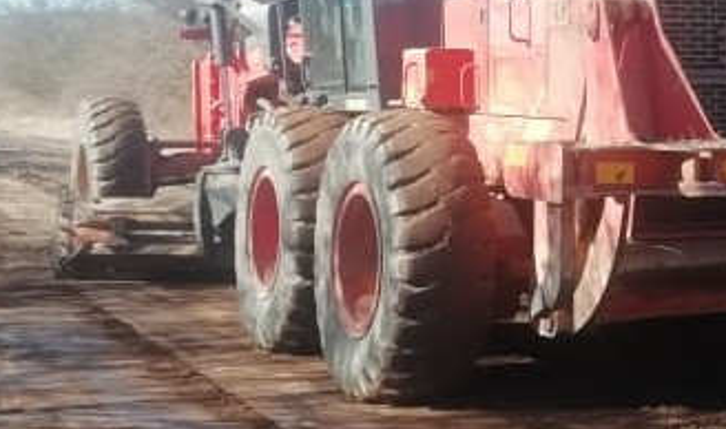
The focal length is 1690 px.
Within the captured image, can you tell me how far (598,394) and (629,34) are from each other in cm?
186

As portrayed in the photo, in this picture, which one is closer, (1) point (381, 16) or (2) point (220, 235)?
(1) point (381, 16)

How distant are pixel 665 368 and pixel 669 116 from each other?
1952mm

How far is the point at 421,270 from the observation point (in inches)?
296

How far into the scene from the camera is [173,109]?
39581mm

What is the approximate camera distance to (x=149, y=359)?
943cm

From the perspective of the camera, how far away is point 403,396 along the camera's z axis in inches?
309

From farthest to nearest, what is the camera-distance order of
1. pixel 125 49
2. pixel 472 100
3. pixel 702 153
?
pixel 125 49 > pixel 472 100 > pixel 702 153

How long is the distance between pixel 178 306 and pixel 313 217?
9.17 feet

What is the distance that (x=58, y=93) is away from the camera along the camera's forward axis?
2529 inches

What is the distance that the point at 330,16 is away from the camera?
10.4 meters

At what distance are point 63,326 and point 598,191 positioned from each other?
15.7ft

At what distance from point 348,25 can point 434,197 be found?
266 centimetres

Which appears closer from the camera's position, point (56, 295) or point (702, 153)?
point (702, 153)

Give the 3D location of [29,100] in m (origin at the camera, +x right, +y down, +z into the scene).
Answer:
(-13.09, -4.48, 66.25)

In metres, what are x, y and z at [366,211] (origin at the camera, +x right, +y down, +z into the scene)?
(0.02, -0.02, 8.31)

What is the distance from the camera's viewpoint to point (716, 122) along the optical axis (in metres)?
7.85

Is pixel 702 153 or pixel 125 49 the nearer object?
pixel 702 153

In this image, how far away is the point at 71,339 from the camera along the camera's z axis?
10138 millimetres

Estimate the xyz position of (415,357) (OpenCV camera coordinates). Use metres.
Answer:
(0.24, 0.65, 7.66)

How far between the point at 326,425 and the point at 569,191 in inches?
62.9

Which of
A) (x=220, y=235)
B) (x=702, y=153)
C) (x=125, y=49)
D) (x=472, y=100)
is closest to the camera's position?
(x=702, y=153)

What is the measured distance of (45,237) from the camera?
639 inches
